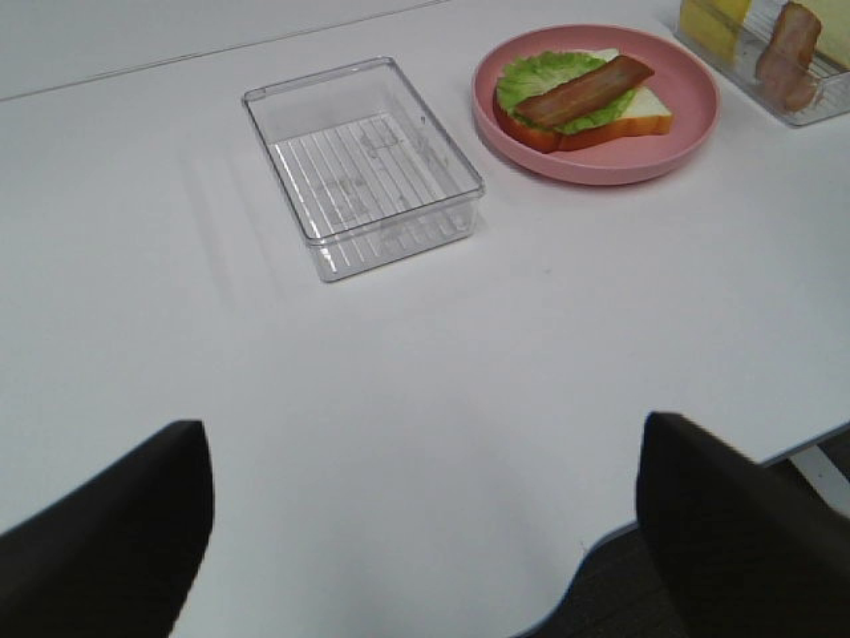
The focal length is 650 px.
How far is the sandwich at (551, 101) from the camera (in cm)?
55.7
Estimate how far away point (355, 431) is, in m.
0.394
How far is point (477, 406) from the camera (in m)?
0.405
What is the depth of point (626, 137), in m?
0.563
